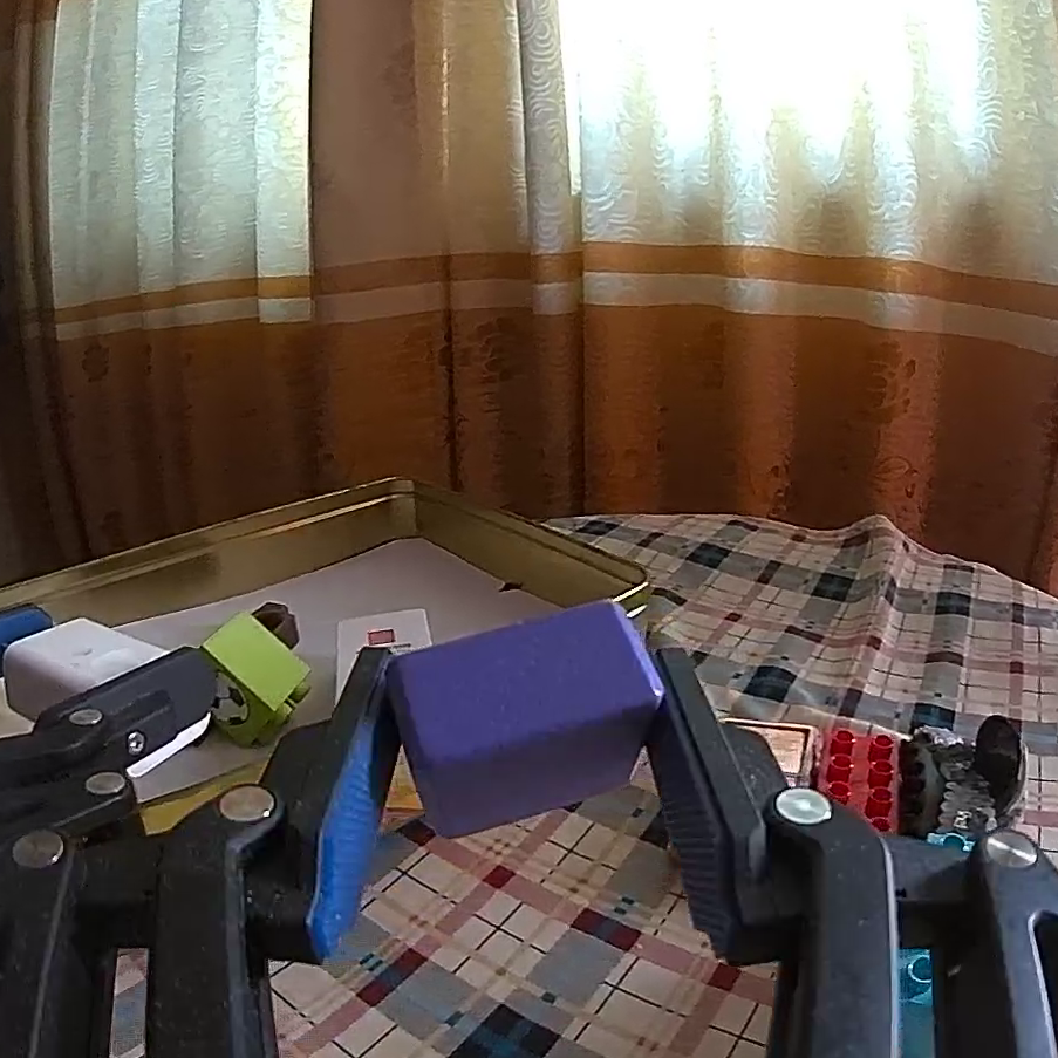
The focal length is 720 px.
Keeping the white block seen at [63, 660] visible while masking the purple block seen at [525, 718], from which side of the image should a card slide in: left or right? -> right
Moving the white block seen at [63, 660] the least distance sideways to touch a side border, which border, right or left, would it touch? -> left
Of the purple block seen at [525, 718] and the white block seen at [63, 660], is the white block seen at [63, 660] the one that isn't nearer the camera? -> yes
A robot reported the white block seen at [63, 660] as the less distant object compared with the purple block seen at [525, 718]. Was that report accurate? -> no
